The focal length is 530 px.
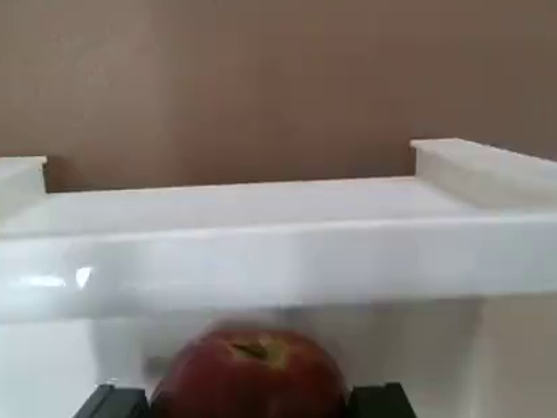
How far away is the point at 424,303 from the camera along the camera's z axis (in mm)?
189

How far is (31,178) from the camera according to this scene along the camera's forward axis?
6.26 inches

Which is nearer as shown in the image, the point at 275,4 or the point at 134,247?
the point at 134,247

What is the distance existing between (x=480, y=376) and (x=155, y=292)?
0.543 ft

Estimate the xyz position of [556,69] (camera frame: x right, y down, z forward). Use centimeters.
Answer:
(9.3, -4.6, 17.5)

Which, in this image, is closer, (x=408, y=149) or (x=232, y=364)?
(x=232, y=364)

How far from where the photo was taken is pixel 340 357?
7.53 inches

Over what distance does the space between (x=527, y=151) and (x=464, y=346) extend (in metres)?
0.075

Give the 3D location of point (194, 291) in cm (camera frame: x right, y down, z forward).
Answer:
(-1.1, 1.1, 7.1)

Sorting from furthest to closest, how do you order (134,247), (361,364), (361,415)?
1. (361,364)
2. (361,415)
3. (134,247)

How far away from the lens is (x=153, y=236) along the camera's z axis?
0.068 metres

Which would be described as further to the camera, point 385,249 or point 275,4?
point 275,4

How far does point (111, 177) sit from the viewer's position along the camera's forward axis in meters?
0.173

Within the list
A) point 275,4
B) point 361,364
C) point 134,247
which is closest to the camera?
point 134,247

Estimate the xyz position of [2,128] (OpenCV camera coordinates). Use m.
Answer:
(-0.088, -0.026, 0.168)

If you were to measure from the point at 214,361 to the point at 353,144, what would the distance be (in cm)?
8.5

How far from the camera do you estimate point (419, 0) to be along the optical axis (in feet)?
0.551

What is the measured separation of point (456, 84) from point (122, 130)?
0.110 m

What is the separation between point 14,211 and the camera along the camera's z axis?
5.94 inches

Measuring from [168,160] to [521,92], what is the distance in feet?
0.392

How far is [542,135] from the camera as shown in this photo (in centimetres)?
17.9

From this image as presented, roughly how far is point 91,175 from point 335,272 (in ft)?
0.407

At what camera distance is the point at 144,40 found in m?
0.165
